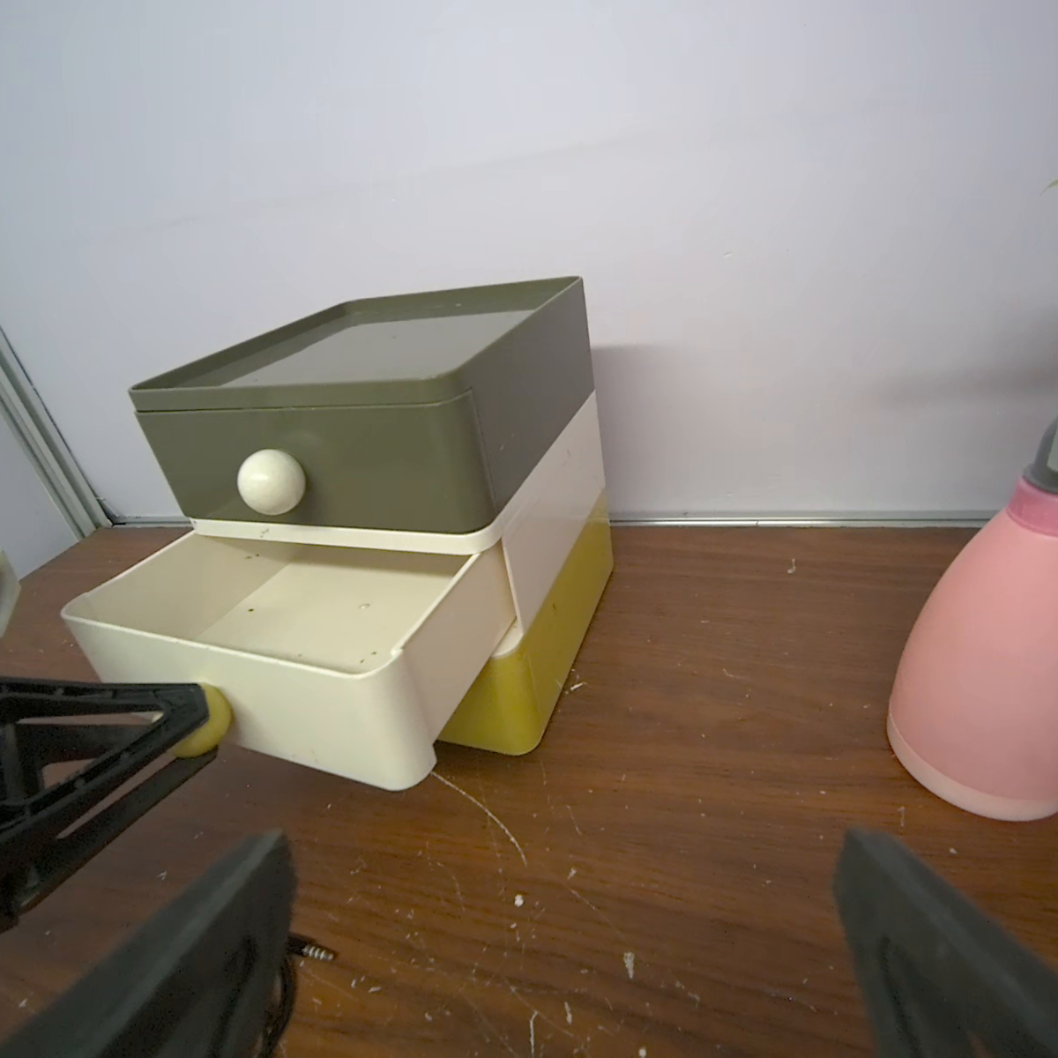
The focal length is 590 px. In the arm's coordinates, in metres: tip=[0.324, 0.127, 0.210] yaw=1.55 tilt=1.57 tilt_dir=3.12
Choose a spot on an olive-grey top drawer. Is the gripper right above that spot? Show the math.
Olive-grey top drawer: pixel (363, 457)
Where the gripper would land: below the picture
Error right in the picture: about -0.084 m
Error up in the picture: about 0.196 m
Picture right, in the arm's axes = (cos(yaw), sin(yaw)) = (cos(1.55), sin(1.55)) = (0.021, 1.000)
Picture up, in the arm's axes = (-sin(yaw), cos(yaw)) = (-1.000, 0.021)
Move = error right * picture right + error up * picture up = -0.084 * (0.021, 1.000) + 0.196 * (-1.000, 0.021) = (-0.198, -0.080) m
Target = tip + move = (0.324, 0.127) + (-0.198, -0.080) = (0.126, 0.047) m
Length of the move = sqrt((-0.198)^2 + (-0.080)^2) = 0.214 m
Lined up (within 0.02 m)? 0.214 >= 0.02, so no
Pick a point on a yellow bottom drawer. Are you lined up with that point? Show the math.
Yellow bottom drawer: pixel (538, 678)
Where the gripper would land: below the picture
Error right in the picture: about -0.028 m
Error up in the picture: about 0.212 m
Picture right, in the arm's axes = (cos(yaw), sin(yaw)) = (cos(1.55), sin(1.55)) = (0.021, 1.000)
Picture up, in the arm's axes = (-sin(yaw), cos(yaw)) = (-1.000, 0.021)
Move = error right * picture right + error up * picture up = -0.028 * (0.021, 1.000) + 0.212 * (-1.000, 0.021) = (-0.213, -0.024) m
Target = tip + move = (0.324, 0.127) + (-0.213, -0.024) = (0.111, 0.103) m
Length of the move = sqrt((-0.213)^2 + (-0.024)^2) = 0.214 m
Lined up (within 0.02 m)? 0.214 >= 0.02, so no
